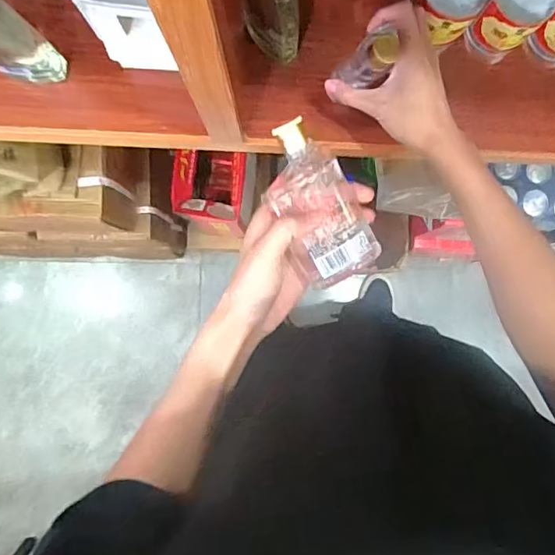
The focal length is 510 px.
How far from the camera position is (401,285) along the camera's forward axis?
5.311 ft

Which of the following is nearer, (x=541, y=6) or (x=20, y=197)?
(x=541, y=6)

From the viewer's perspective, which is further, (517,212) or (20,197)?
(20,197)

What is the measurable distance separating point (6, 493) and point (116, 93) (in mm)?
1514

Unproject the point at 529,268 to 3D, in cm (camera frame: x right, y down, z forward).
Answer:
(22.4, -0.8, 41.8)

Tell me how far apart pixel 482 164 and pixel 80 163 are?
678 mm

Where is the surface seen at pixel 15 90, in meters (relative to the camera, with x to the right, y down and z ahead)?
(-0.269, -0.199, 0.593)

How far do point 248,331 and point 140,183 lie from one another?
0.779 meters

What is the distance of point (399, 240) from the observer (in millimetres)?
1363

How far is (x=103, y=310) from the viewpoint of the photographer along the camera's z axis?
166.2 centimetres

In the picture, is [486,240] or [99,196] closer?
[486,240]

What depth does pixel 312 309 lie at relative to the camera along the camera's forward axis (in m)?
1.590

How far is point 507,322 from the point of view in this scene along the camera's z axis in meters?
0.441

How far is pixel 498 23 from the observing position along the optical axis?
0.498 m

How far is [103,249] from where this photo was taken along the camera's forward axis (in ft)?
4.577

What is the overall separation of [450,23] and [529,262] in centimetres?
26.0

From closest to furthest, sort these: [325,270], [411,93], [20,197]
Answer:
1. [325,270]
2. [411,93]
3. [20,197]

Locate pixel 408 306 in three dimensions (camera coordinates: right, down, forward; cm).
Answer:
(44.3, 9.5, 162.2)

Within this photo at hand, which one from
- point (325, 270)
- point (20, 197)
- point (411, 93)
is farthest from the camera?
point (20, 197)

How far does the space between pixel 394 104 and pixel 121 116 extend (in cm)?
31.5

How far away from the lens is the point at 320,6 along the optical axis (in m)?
0.611

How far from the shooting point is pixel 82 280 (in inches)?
65.08

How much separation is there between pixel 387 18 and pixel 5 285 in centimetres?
149.2
